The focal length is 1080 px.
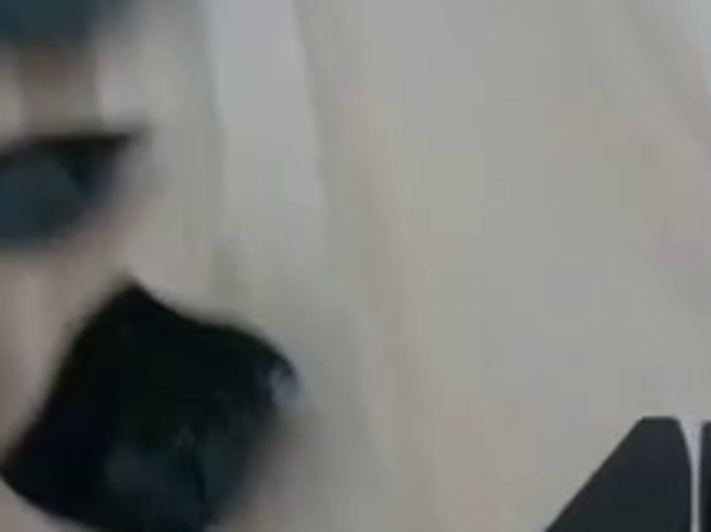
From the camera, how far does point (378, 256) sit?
28.1 centimetres

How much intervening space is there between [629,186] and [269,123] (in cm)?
24.1

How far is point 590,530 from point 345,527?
0.340 metres

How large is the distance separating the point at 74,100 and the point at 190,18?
63 millimetres

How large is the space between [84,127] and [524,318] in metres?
0.297

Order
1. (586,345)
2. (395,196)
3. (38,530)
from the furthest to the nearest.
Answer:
(38,530) > (395,196) > (586,345)

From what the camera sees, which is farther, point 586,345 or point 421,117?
point 421,117

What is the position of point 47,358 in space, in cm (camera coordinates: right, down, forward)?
(-12.0, 3.8, 46.8)

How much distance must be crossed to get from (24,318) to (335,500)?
156 millimetres

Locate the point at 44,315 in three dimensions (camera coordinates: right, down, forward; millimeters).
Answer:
(-123, 21, 476)

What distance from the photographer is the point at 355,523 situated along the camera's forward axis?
407 millimetres

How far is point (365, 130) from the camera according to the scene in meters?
0.295

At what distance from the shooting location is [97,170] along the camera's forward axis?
0.477 m

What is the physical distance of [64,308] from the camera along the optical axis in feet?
1.557

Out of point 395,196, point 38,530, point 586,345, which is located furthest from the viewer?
point 38,530

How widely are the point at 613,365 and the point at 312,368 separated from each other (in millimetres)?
199

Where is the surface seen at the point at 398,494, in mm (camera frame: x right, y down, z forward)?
(11, 54, 257)

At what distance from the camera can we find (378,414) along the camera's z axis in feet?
0.870

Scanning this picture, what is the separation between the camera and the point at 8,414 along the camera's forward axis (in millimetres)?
464

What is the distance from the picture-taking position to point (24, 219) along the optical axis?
48.3cm

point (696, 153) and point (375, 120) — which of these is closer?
point (696, 153)

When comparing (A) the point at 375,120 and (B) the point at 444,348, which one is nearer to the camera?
(B) the point at 444,348

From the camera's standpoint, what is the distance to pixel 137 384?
42.5 centimetres
